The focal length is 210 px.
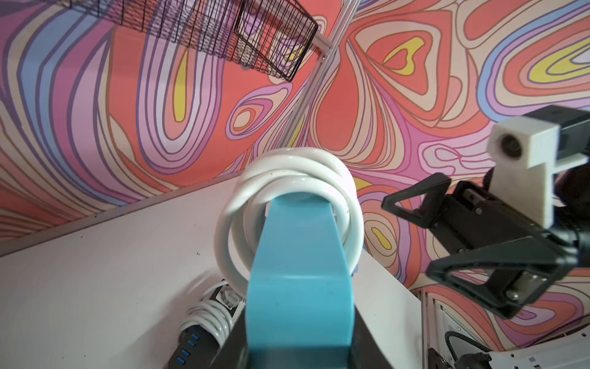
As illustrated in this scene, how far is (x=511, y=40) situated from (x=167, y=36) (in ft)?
2.45

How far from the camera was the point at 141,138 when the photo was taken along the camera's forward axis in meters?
0.41

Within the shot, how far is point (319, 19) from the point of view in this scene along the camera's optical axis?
0.59 meters

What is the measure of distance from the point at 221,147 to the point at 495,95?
2.445 feet

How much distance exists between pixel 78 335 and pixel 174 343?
0.12 m

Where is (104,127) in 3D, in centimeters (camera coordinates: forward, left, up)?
(34.7, 32.4, 8.6)

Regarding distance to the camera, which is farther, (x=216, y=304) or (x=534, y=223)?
(x=216, y=304)

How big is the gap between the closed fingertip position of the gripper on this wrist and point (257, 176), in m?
0.06

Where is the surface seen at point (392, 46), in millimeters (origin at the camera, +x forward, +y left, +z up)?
(617, -289, 378)

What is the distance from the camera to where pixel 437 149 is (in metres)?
0.62

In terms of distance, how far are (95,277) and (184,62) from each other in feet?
1.24

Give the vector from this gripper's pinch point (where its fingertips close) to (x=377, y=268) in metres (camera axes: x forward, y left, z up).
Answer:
(0.602, -0.276, -0.224)

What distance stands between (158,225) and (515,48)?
91.1cm

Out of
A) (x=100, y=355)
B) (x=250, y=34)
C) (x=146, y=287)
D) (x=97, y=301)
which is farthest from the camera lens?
(x=250, y=34)

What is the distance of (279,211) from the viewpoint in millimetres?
94

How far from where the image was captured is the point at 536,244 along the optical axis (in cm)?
14.9

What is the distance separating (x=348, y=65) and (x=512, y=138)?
24.32 inches

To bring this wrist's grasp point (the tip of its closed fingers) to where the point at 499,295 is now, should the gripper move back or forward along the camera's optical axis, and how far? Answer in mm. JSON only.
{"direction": "forward", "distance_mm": 72}

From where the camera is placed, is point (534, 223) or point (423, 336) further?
point (423, 336)

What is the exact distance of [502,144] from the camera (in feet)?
0.57

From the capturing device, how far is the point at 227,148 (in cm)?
62.9

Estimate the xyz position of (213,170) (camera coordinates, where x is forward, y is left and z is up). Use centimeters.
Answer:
(63.7, 25.5, 3.2)

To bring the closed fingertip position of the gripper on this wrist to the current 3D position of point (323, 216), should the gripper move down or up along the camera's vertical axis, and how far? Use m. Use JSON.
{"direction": "up", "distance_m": 0.036}

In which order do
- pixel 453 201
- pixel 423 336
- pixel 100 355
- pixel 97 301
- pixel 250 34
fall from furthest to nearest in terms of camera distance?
pixel 423 336, pixel 250 34, pixel 97 301, pixel 100 355, pixel 453 201

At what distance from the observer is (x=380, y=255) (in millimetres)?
780

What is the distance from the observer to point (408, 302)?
65.1cm
